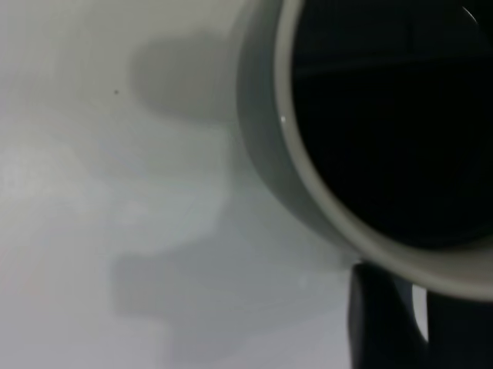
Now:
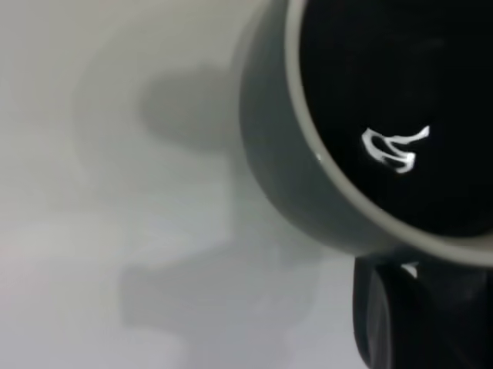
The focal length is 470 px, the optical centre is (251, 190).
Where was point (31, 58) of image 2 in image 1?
out of view
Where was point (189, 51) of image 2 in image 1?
out of view
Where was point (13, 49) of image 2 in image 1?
out of view
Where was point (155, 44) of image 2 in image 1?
out of view
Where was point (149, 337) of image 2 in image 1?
[308, 253]
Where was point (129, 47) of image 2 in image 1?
out of view
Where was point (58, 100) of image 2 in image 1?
out of view
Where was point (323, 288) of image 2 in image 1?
out of view
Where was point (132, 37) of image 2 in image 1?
out of view
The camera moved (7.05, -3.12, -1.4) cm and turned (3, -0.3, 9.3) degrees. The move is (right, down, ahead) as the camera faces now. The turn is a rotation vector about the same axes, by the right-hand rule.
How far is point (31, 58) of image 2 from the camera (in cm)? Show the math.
Match in image 1: out of view, so can't triangulate
Estimated depth ≈ 19.1 cm
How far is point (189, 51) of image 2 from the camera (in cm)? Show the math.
Match in image 1: out of view, so can't triangulate
Estimated depth ≈ 19.3 cm
